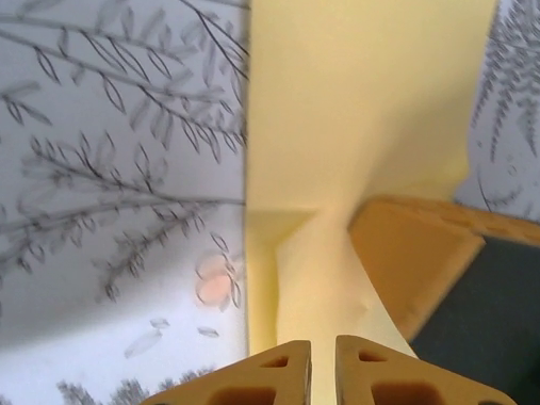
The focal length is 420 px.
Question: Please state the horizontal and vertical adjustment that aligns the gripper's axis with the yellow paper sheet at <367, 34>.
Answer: 12 mm right, then 64 mm up

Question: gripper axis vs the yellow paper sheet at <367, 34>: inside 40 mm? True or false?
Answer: false

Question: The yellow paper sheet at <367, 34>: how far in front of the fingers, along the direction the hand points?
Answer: 55 mm

